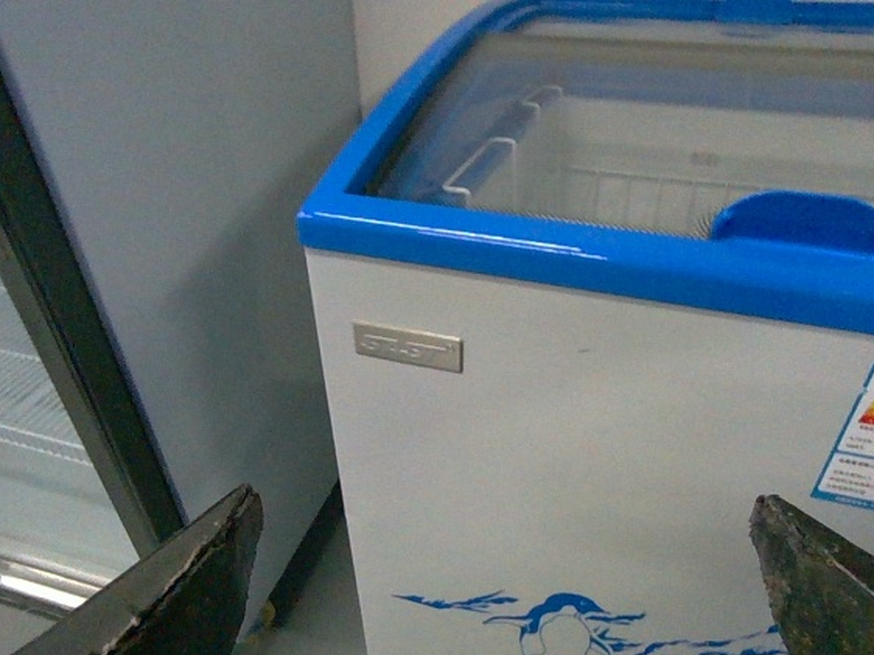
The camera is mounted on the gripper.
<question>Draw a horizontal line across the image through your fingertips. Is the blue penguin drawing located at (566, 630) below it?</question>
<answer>yes</answer>
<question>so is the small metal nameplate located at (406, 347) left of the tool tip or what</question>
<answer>yes</answer>
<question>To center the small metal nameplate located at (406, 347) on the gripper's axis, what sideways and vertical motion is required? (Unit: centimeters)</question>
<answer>left: 3.4 centimeters; down: 10.3 centimeters</answer>
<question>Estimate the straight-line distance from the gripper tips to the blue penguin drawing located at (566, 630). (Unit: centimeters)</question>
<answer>43.7 centimeters</answer>
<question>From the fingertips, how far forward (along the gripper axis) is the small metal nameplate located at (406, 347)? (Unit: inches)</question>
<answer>10.3 inches</answer>
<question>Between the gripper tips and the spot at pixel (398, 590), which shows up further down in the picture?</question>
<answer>the spot at pixel (398, 590)</answer>
